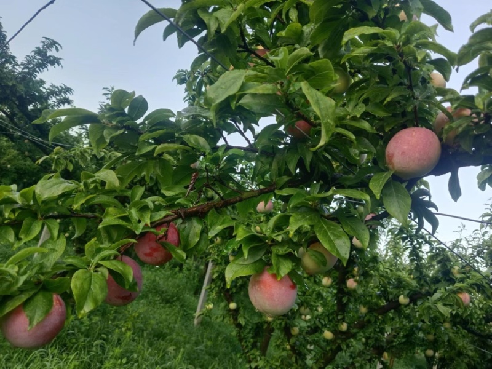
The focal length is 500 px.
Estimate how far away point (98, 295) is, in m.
0.50
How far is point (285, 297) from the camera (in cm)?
60.1
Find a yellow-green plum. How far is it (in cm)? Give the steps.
Pixel: (413, 152)
Edge pixels: (388, 166), (438, 138)
Apparent span = sqrt((438 - 388)**2 + (166 - 138)**2) = 57 px
Physical span ~ 6.6 cm
Depth = focal length * physical span / apparent span = 500 * 6.6 / 57 = 57.9 cm
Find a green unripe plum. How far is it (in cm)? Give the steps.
Pixel: (272, 293)
Edge pixels: (249, 282), (293, 304)
Apparent span = sqrt((293 - 249)**2 + (304 - 282)**2) = 49 px
Physical span ~ 5.8 cm
Depth = focal length * physical span / apparent span = 500 * 5.8 / 49 = 59.2 cm
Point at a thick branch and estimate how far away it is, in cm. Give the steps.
Pixel: (206, 209)
Edge pixels: (120, 247), (275, 186)
Apparent span = sqrt((275 - 120)**2 + (247 - 186)**2) = 167 px
Physical span ~ 21.8 cm
Depth = focal length * physical span / apparent span = 500 * 21.8 / 167 = 65.3 cm
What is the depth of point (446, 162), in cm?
63.7
